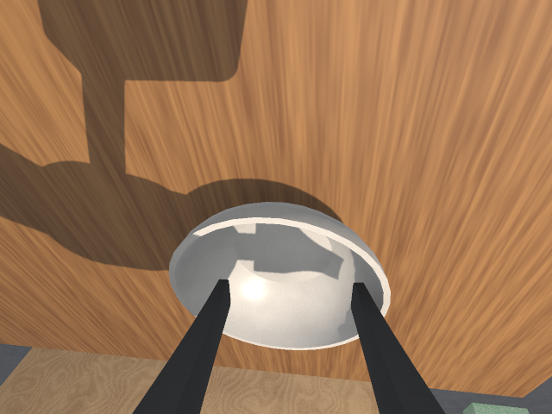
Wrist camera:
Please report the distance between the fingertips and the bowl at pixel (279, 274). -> 33 mm.
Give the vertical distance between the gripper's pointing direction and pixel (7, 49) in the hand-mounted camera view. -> Up by 113 mm.
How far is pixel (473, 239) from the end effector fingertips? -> 100 mm.
